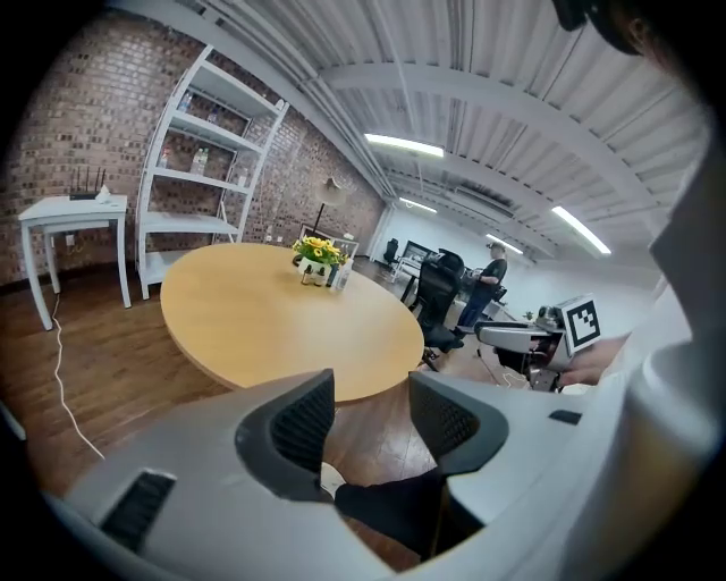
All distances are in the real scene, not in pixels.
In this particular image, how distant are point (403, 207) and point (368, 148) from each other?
2706mm

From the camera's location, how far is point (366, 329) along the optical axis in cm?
54.0

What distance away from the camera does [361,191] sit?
4401mm

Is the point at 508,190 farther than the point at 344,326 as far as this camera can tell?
Yes

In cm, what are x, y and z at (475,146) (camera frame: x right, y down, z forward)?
(172.7, -220.8, 198.1)

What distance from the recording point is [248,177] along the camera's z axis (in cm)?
177.5

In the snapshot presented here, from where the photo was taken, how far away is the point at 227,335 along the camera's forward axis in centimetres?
28.7

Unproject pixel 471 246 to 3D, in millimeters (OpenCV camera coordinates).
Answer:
(3224, -1214, 4737)

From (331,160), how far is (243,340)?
12.246ft

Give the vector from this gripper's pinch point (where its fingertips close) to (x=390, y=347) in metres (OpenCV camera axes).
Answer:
(0.064, 0.133, 0.385)

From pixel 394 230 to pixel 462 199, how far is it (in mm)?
2512

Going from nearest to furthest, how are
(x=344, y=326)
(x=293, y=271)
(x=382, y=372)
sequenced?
(x=382, y=372) < (x=344, y=326) < (x=293, y=271)

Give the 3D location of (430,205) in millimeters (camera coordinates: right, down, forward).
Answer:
(2008, -2530, 4927)

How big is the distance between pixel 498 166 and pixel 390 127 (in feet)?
6.598

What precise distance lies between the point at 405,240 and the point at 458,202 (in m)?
2.114

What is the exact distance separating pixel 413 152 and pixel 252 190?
2.313 meters

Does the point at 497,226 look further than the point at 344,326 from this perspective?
Yes

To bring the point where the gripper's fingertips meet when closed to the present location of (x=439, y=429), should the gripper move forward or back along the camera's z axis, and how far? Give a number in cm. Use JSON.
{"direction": "back", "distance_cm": 3.2}

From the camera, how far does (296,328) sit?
41.0 cm

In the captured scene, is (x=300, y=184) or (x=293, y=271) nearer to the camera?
(x=293, y=271)

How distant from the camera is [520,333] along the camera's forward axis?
188mm

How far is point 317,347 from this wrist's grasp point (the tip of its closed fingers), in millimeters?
310

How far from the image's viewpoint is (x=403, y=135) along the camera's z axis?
100.61 inches

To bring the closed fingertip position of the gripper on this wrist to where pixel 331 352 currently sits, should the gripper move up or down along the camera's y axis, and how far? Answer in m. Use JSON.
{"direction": "down", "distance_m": 0.104}

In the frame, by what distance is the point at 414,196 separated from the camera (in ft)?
16.347

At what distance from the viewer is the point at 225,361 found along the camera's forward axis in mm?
237

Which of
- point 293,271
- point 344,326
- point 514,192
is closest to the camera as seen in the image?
point 344,326
